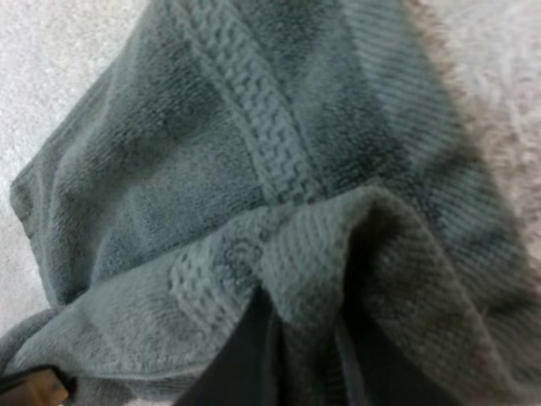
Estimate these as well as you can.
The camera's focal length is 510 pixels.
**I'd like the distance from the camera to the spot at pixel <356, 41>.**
The camera is 11.7 cm from the spot at pixel <356, 41>.

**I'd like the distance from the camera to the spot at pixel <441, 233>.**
The camera is 11.6 cm from the spot at pixel <441, 233>.

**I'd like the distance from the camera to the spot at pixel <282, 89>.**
The camera is 12.6 cm from the spot at pixel <282, 89>.

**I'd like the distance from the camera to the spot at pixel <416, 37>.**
The camera is 11.4 cm from the spot at pixel <416, 37>.

